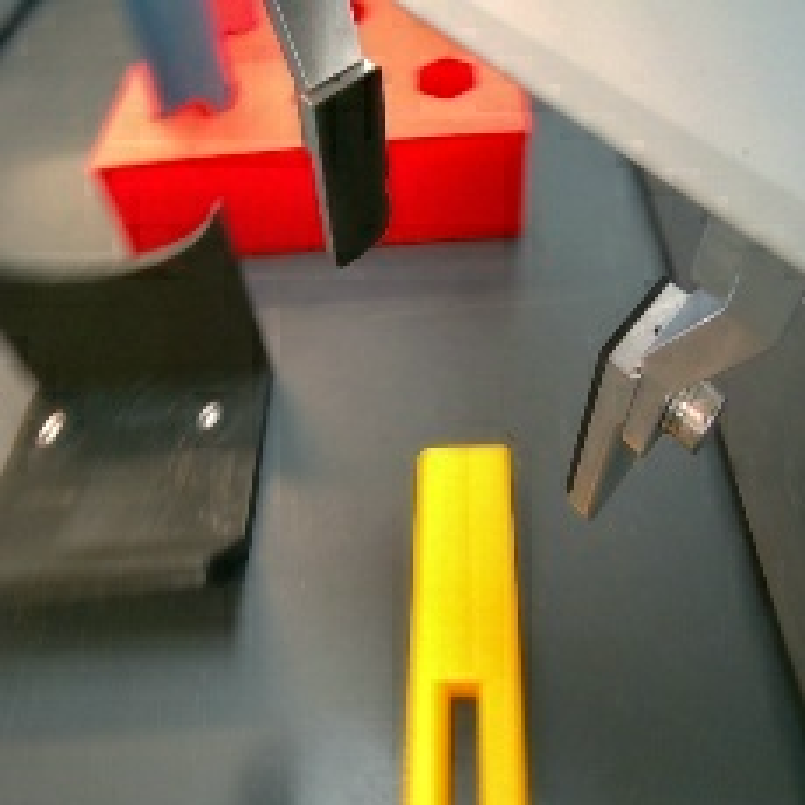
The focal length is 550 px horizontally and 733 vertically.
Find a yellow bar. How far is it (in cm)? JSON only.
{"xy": [463, 614], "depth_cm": 19.9}
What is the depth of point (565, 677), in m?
0.20
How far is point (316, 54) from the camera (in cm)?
13.2
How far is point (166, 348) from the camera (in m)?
0.26
